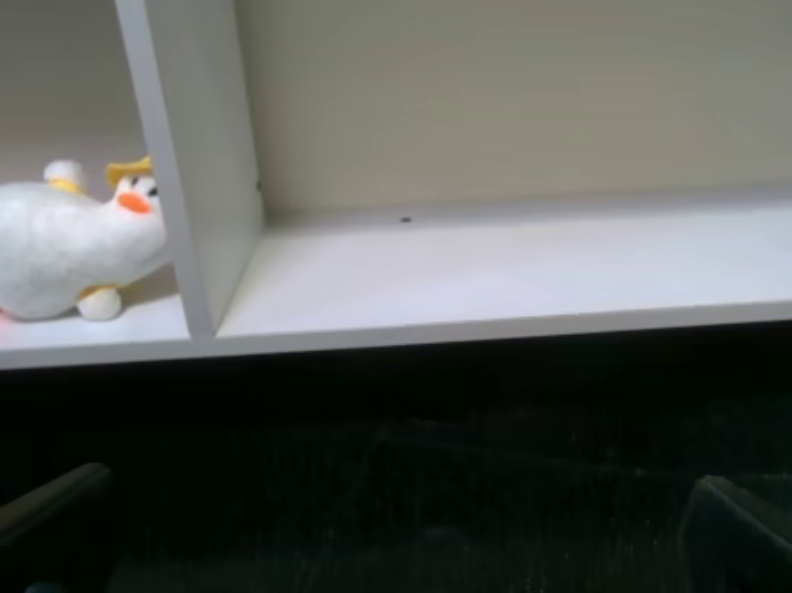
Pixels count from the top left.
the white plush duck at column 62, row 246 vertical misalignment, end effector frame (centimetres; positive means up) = -5
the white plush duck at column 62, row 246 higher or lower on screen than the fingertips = higher
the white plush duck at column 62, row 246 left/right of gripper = left
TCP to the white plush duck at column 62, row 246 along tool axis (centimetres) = 21
